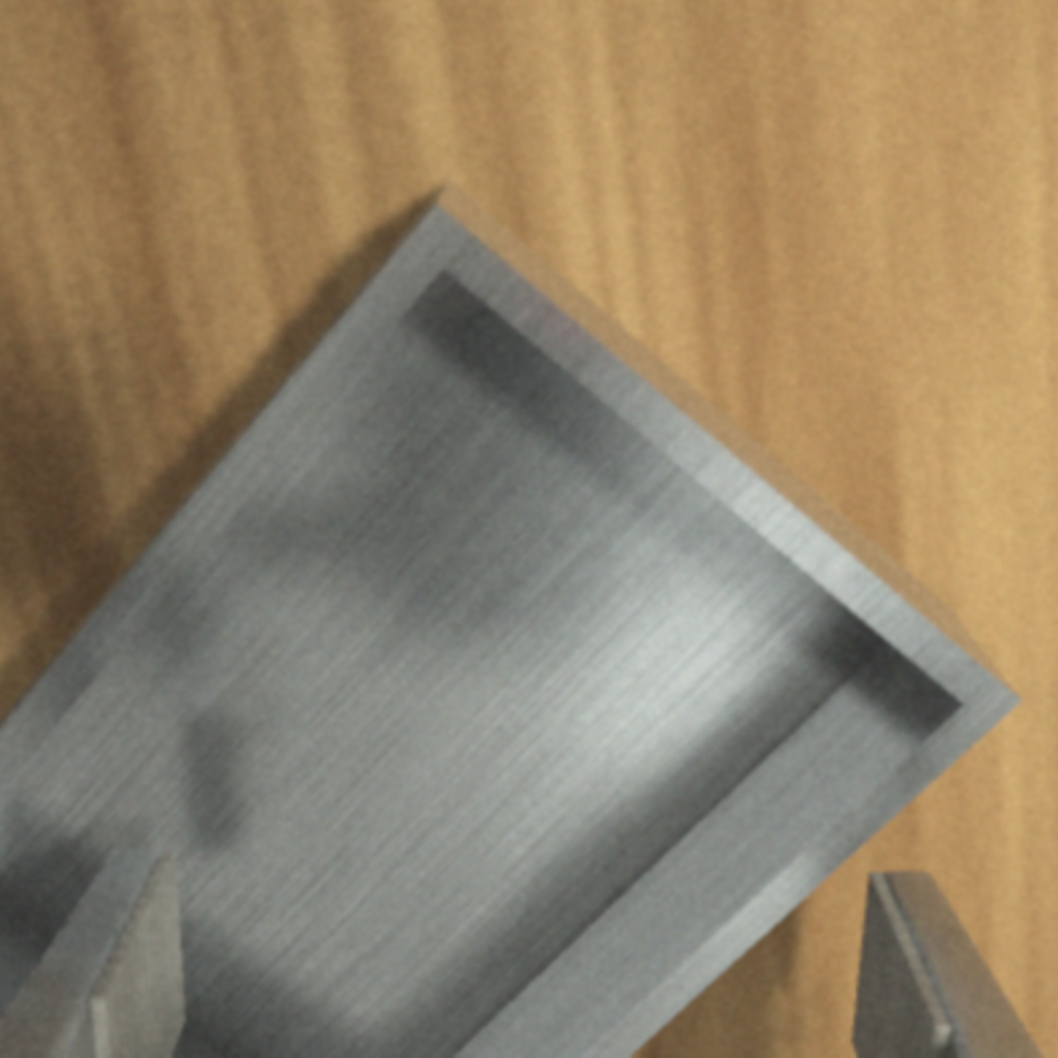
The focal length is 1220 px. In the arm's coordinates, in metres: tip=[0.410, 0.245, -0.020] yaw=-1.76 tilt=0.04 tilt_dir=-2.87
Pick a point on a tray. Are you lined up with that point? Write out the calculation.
Tray: at (445, 703)
Where the gripper would land: (517, 858)
Offset right in the picture ≈ -0.008 m
Offset up in the picture ≈ 0.018 m
Picture right, in the arm's axes = (cos(yaw), sin(yaw)) = (cos(-1.76), sin(-1.76)) = (-0.188, -0.982)
Picture up, in the arm's axes = (-sin(yaw), cos(yaw)) = (0.982, -0.188)
Move = offset right × picture right + offset up × picture up = -0.008 × (-0.188, -0.982) + 0.018 × (0.982, -0.188) = (0.019, 0.004) m
Target = tip + move = (0.410, 0.245) + (0.019, 0.004) = (0.429, 0.249) m
Distance to move = √(0.019² + 0.004²) = 0.019 m
Lined up (within 0.02 m)? 0.019 < 0.02, so yes
